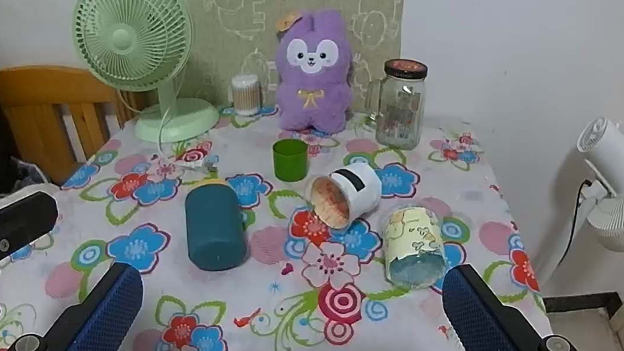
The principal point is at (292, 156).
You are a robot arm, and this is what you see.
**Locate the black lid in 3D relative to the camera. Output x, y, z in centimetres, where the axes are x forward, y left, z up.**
[54.1, -17.2, 15.0]

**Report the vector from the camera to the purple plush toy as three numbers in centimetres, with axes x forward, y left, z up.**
[61.9, -4.1, 11.9]

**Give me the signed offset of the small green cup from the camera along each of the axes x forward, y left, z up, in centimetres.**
[54.8, 0.4, 1.6]

